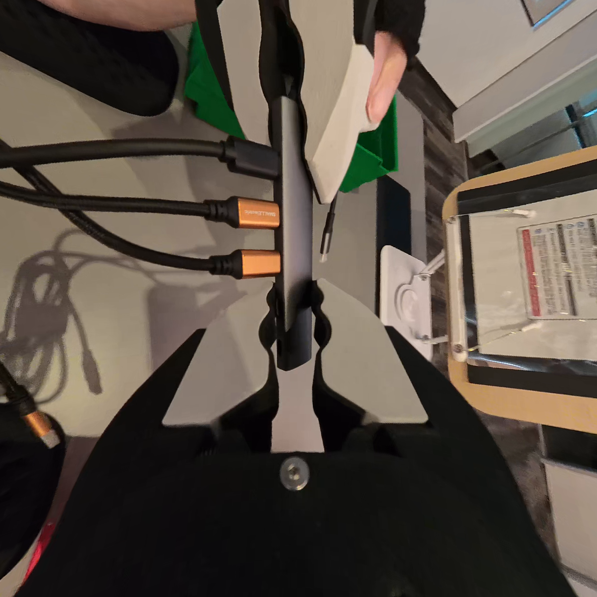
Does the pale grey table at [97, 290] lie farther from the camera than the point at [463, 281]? No.
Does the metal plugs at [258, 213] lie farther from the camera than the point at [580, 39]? No.
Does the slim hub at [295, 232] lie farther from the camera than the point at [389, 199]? No.
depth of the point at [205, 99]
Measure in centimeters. 29 centimeters.
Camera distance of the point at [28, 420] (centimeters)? 18 centimeters.
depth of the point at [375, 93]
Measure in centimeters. 11 centimeters.
